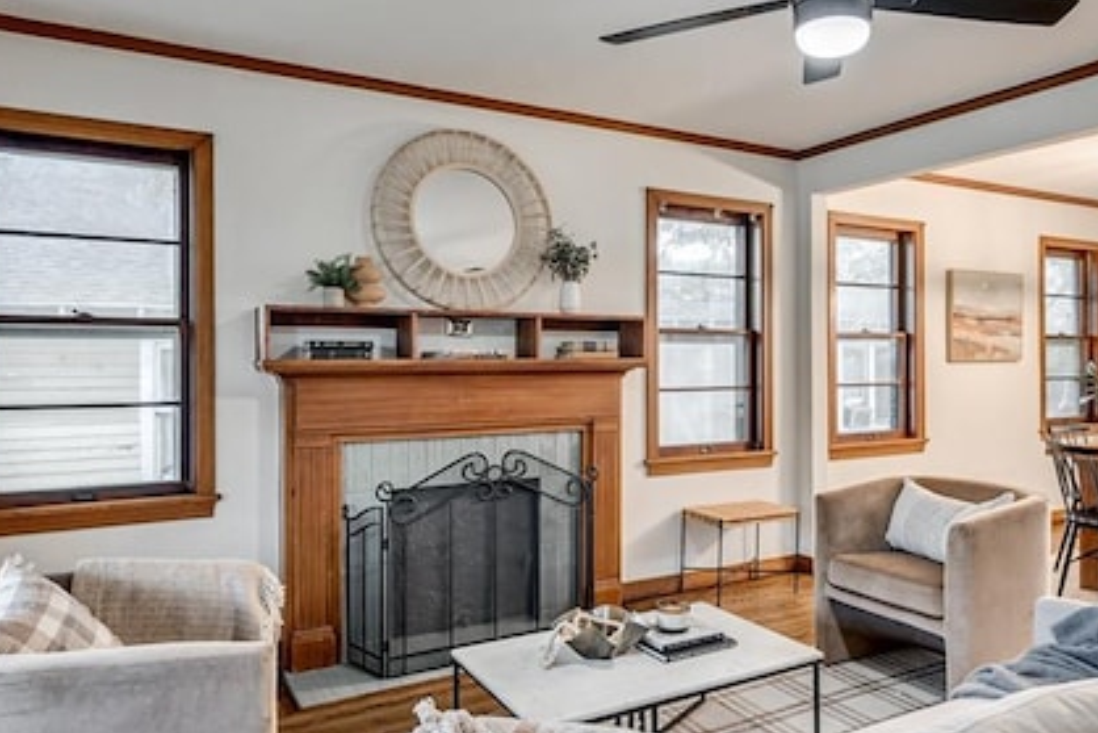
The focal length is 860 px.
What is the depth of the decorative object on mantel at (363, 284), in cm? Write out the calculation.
Edge pixels: (365, 255), (365, 306)
True span ~ 22.0 cm
Span in the image = 306 - 255 = 51 px
Depth = focal length * true span / span in the image = 860 * 22.0 / 51 = 371.0 cm
